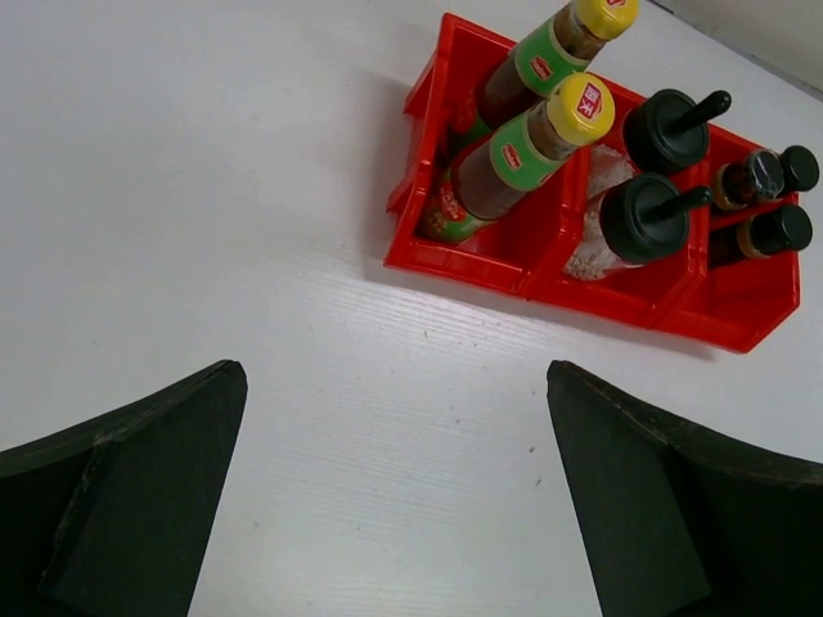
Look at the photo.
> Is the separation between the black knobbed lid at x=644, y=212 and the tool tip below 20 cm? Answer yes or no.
No
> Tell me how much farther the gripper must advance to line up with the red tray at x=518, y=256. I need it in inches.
8.1 in
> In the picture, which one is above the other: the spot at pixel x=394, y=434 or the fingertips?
The fingertips
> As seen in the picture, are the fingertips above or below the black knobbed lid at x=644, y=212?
Below
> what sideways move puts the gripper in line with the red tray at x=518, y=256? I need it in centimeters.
Right by 8.9 cm
